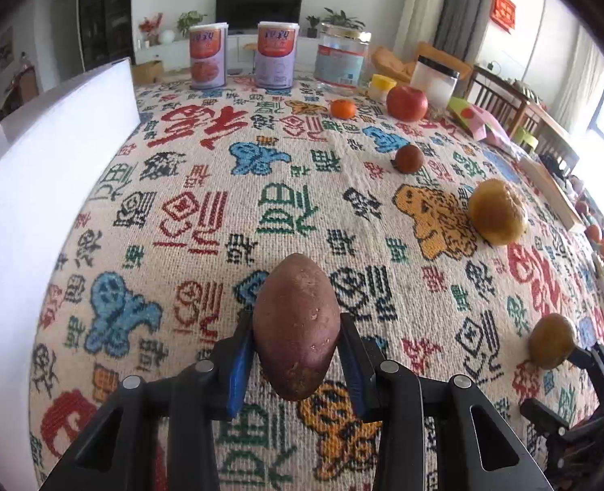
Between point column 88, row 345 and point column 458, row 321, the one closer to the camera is point column 88, row 345.
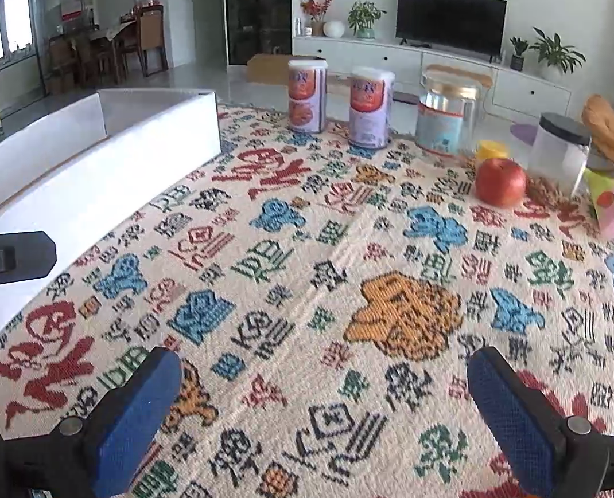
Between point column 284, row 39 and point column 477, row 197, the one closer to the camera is point column 477, row 197.
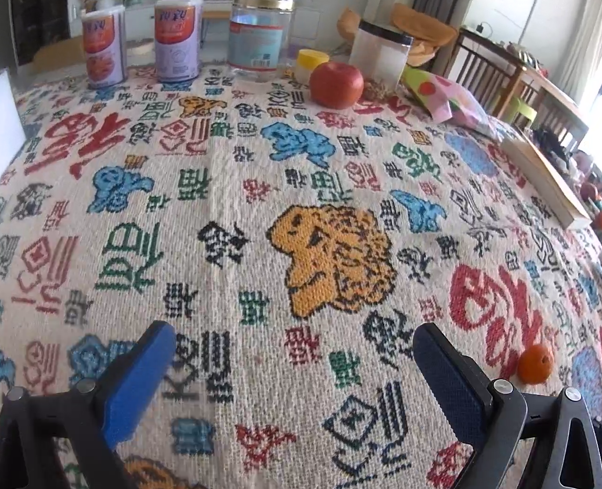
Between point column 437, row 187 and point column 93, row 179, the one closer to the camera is point column 93, row 179.
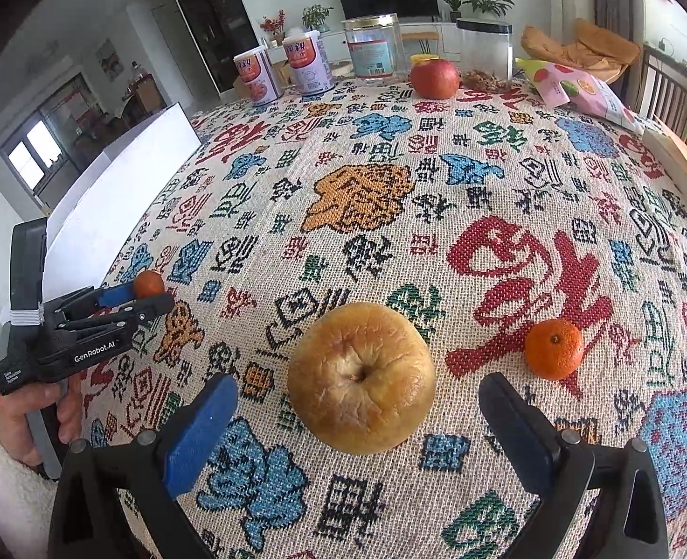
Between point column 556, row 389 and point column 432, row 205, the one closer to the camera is point column 556, row 389.
